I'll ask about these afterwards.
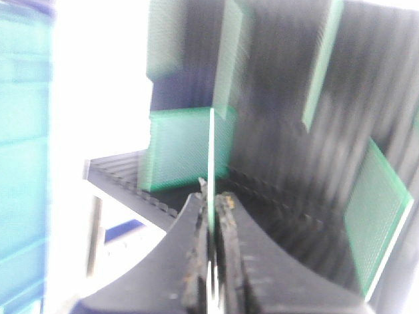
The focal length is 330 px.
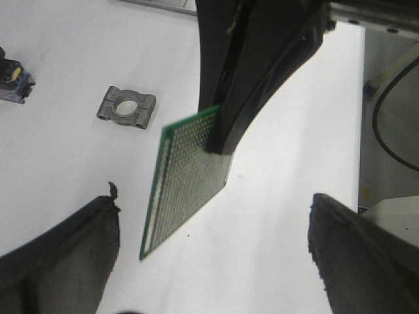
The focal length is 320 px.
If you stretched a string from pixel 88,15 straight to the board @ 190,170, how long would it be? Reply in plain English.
I get 34.7 cm.

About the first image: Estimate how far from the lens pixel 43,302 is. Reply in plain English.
The depth is 45.6 cm.

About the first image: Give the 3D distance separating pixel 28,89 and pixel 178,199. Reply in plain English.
It's about 20.6 cm.

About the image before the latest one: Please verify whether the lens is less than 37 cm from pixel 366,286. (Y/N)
Y

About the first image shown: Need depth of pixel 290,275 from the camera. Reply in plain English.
Looks like 6.6 cm.

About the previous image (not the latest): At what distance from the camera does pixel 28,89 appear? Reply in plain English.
I'd say 33.2 cm.

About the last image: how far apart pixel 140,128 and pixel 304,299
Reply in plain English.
Roughly 22.3 cm.

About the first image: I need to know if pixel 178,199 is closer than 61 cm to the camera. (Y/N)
Y

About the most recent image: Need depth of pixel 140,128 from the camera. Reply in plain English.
I'd estimate 34.1 cm.

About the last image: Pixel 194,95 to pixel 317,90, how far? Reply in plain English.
Roughly 14.0 cm in a straight line.

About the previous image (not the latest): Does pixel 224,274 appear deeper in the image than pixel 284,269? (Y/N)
Y

